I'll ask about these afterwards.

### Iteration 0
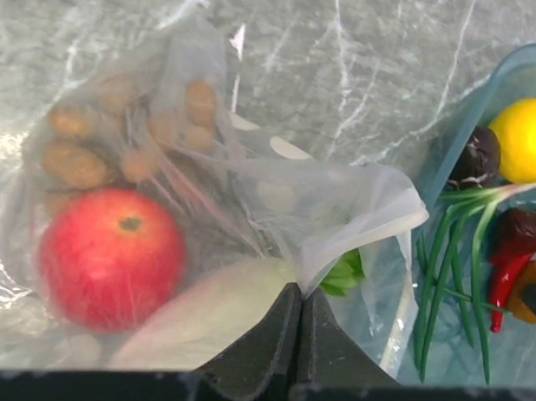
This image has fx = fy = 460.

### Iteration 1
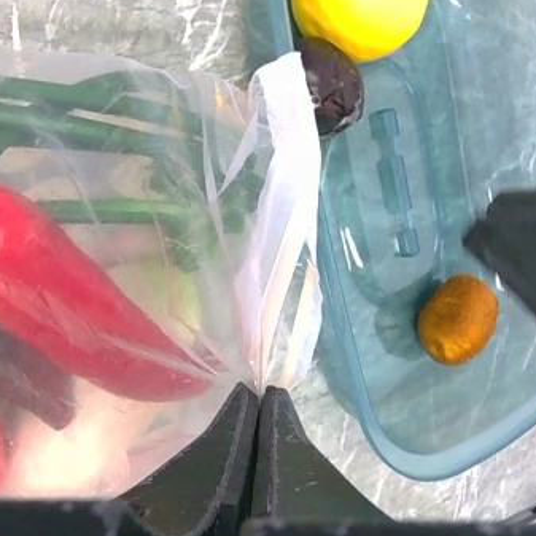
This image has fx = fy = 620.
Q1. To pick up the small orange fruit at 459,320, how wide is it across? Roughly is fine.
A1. 52 mm.

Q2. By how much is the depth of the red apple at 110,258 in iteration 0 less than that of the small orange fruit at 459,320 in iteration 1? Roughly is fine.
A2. 204 mm.

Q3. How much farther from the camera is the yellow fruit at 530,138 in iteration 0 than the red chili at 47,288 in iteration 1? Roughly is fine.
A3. 122 mm.

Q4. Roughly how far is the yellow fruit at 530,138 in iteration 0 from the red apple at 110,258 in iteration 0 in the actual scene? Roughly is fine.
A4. 359 mm.

